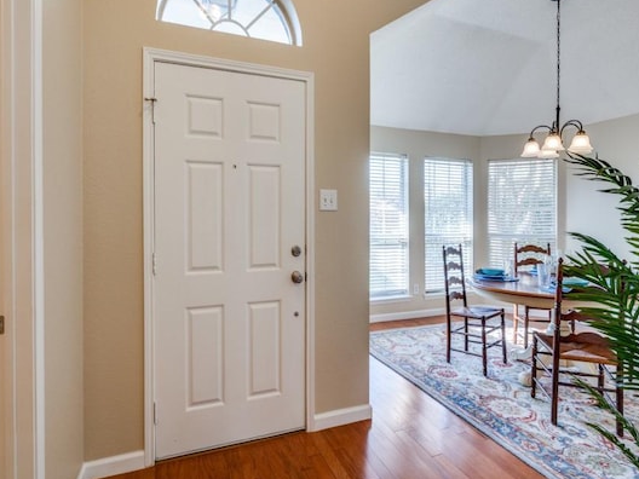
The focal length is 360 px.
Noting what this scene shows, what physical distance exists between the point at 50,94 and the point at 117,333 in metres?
1.09

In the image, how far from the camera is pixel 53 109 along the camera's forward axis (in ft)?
4.05

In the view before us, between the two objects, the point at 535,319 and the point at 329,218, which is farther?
the point at 535,319

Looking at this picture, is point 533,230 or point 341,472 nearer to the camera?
point 341,472

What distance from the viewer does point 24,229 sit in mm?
1062

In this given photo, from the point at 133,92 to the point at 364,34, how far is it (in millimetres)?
1376

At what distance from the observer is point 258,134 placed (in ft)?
6.35

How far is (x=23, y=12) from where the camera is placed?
1.04 m

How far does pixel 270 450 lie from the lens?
1972 mm

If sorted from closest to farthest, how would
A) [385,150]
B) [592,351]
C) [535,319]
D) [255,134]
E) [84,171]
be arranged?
[84,171] → [255,134] → [592,351] → [535,319] → [385,150]

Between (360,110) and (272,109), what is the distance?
544 millimetres

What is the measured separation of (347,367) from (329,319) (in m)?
0.32

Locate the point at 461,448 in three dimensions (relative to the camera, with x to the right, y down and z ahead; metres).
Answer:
(0.77, 1.13, 2.06)

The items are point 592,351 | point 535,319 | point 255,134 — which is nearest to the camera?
point 255,134

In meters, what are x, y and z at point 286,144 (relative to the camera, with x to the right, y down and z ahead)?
(-0.19, -0.54, 1.99)

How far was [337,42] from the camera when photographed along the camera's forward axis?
2.08 m

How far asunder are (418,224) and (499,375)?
2.03 metres

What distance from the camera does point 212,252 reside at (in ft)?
6.18

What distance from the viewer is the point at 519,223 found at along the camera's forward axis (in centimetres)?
470

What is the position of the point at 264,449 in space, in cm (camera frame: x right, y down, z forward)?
(-30, 113, 198)

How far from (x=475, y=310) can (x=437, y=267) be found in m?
1.44

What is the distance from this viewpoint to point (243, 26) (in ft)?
6.53

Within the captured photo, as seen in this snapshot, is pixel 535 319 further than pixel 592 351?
Yes
